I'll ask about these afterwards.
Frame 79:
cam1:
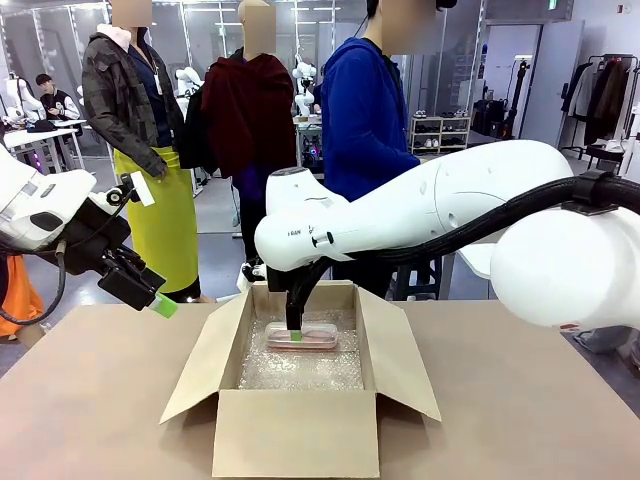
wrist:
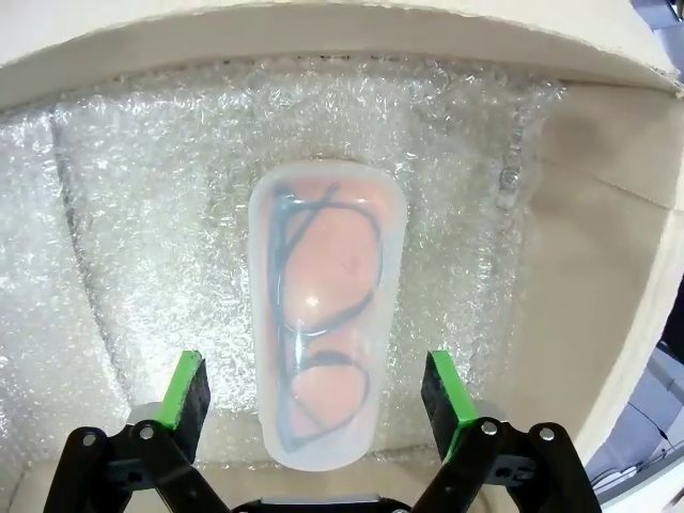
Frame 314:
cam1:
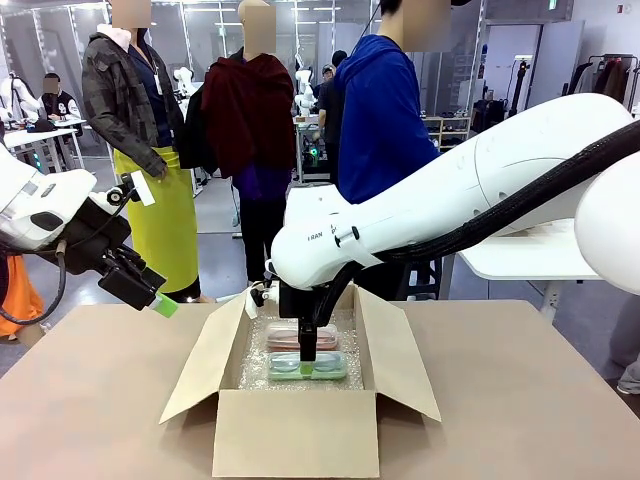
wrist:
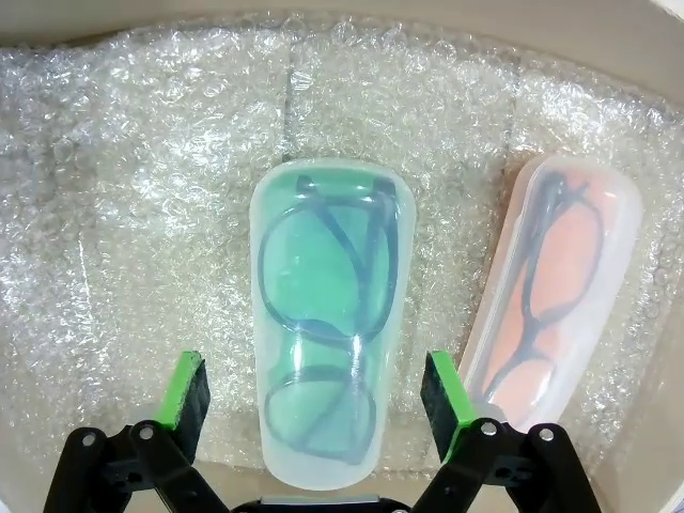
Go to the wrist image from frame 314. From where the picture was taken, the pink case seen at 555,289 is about 15.2 cm away.
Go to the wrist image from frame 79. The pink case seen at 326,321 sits 16.9 cm from the camera.
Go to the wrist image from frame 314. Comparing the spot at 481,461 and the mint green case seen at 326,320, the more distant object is the mint green case seen at 326,320.
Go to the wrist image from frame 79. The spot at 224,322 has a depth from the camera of 18.3 cm.
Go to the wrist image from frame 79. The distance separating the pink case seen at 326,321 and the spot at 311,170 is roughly 6.6 cm.
